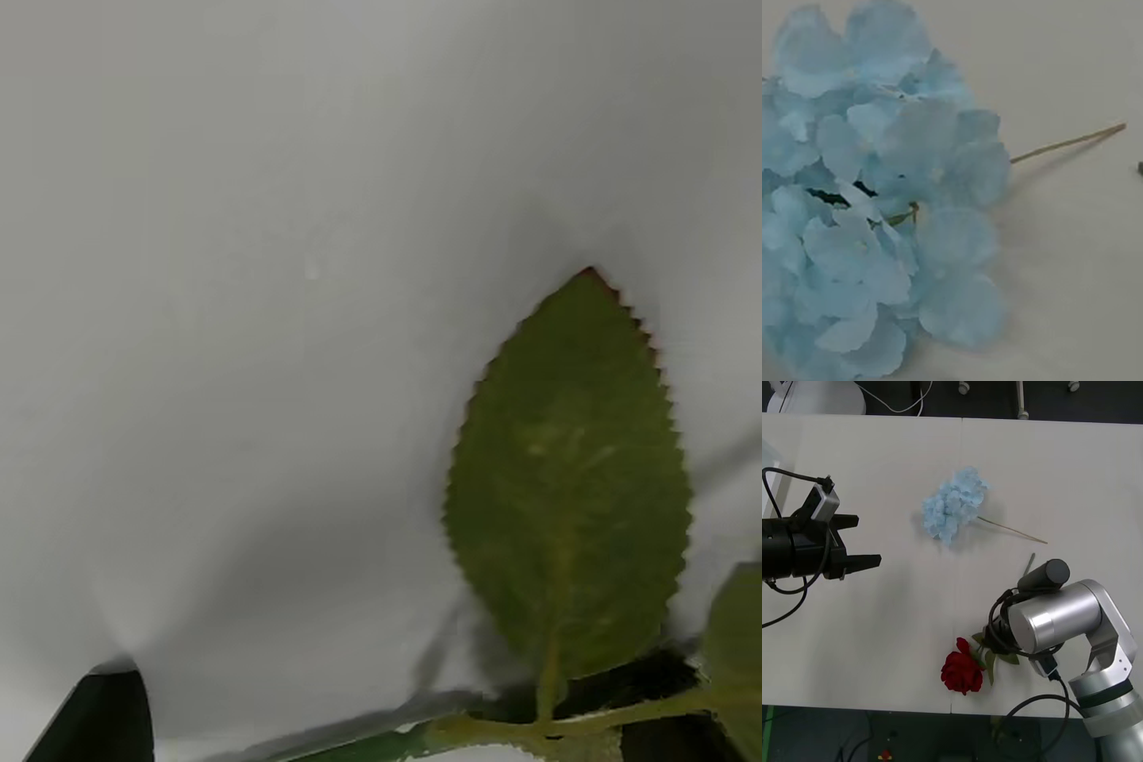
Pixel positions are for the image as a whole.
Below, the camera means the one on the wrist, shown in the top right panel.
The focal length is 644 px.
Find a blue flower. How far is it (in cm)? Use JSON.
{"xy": [857, 194], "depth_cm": 26.0}
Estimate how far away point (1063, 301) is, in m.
0.357
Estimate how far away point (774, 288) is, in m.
0.278
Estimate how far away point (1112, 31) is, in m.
0.538
